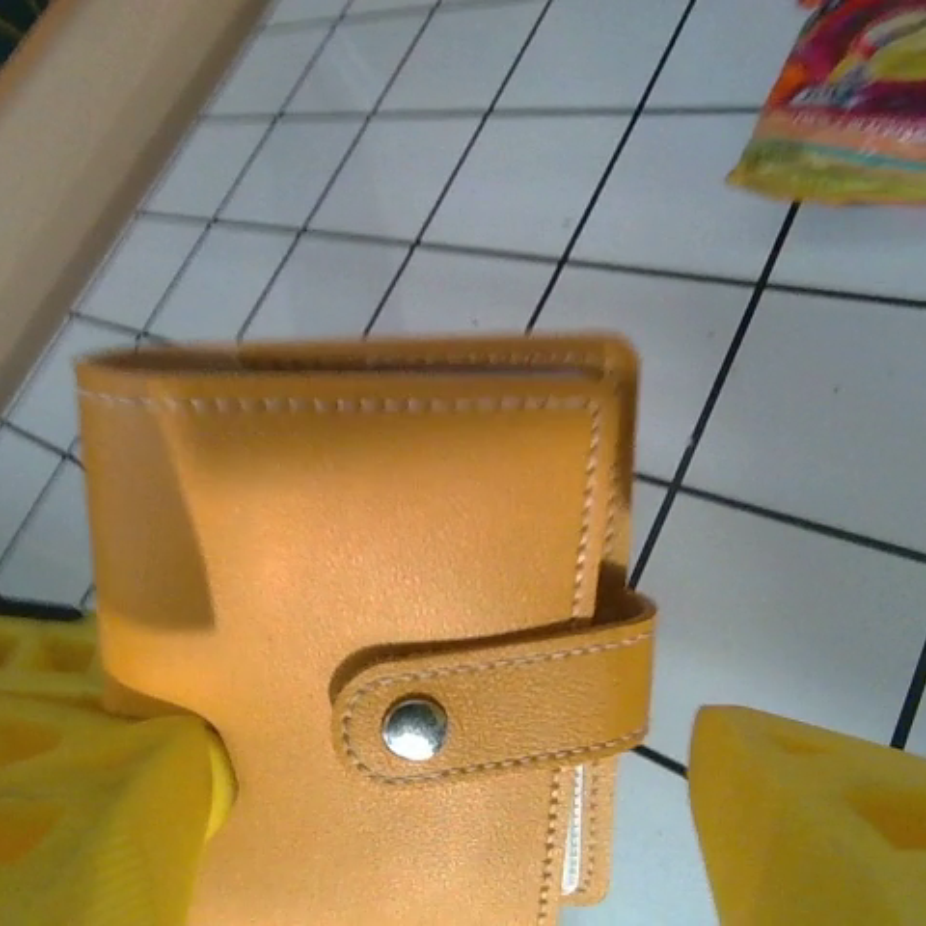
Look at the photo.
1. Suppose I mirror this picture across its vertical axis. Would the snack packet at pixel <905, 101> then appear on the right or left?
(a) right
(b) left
b
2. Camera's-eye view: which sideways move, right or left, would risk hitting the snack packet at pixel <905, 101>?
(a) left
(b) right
b
